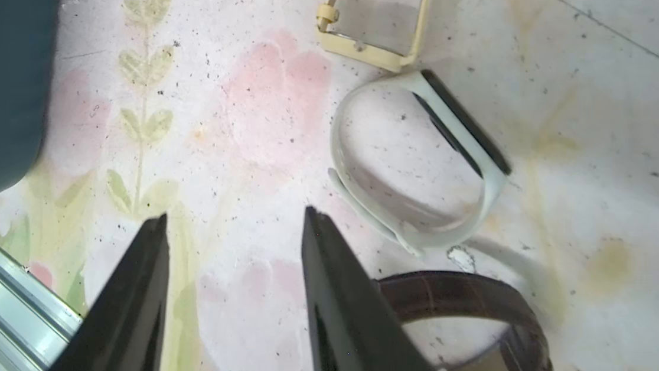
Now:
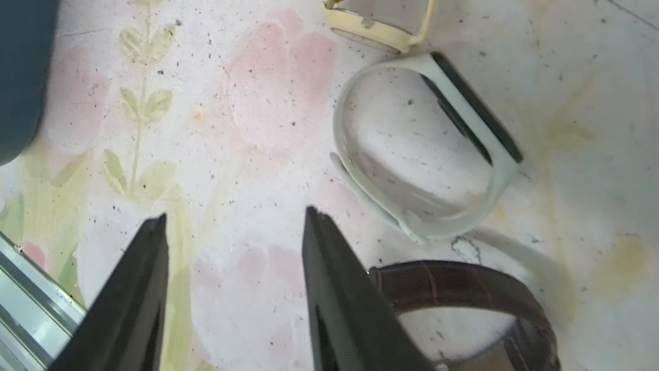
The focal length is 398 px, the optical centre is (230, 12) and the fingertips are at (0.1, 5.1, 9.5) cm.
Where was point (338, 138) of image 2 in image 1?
[335, 154]
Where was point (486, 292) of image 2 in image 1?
[481, 300]
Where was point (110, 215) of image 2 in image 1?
[115, 234]
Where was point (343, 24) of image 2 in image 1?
[337, 48]
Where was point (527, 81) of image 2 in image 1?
[513, 95]
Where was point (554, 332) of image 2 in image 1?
[546, 335]
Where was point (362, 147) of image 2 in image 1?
[359, 162]
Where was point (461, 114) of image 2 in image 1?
[452, 131]
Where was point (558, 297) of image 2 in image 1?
[549, 301]
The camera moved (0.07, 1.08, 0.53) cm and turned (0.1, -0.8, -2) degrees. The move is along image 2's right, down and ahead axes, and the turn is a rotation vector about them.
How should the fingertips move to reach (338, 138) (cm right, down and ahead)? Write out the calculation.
Same point in image 1: (335, 154)
Lens distortion: small
With the camera's turn undone = (335, 154) rotated by (-0.1, 0.8, 2) degrees = (336, 159)
Shift in y = 159 - 138 = 21 px
Pixels from centre = 159 - 12 = 147 px
Depth = (focal length · move down - pixels from centre · move ahead) / shift = (398 · 1.08 - 147 · 0.53) / 21 = (429.84 - 77.91) / 21 = 351.93 / 21 = 16.8 cm
Right of the camera ≈ 4.5 cm
Down from the camera ≈ 5.0 cm
Offset = (right, down, depth) - fingertips = (4.5, 5.0, 16.8) - (0.1, 5.1, 9.5) = (4.4, -0.1, 7.3) cm
Would closing now pinch that exact spot? no
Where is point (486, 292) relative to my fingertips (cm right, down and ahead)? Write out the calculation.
Same point in image 1: (481, 300)
Lens distortion: small
With the camera's turn undone = (481, 300) rotated by (-0.1, 0.8, 2) degrees = (479, 312)
Shift in y = 312 - 292 = 20 px
Pixels from centre = 312 - 12 = 300 px
Depth = (focal length · move down - pixels from centre · move ahead) / shift = (398 · 1.08 - 300 · 0.53) / 20 = (429.84 - 159) / 20 = 270.84 / 20 = 13.5 cm
Right of the camera ≈ 8.7 cm
Down from the camera ≈ 8.9 cm
Offset = (right, down, depth) - fingertips = (8.7, 8.9, 13.5) - (0.1, 5.1, 9.5) = (8.6, 3.8, 4.0) cm
Would closing now pinch that exact spot? no
